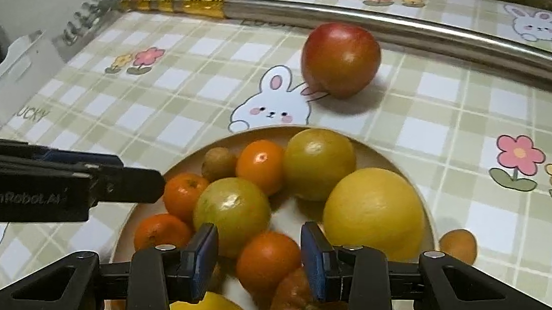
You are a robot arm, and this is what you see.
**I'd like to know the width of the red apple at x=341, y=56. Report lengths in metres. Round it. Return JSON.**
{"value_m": 0.06}

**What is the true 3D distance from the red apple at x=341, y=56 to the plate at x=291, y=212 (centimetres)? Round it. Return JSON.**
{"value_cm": 13}

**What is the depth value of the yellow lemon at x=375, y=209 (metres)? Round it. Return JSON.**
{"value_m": 0.18}

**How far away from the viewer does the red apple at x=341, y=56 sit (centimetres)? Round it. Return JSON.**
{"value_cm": 28}

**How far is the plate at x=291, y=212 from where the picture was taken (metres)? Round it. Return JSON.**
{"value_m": 0.24}

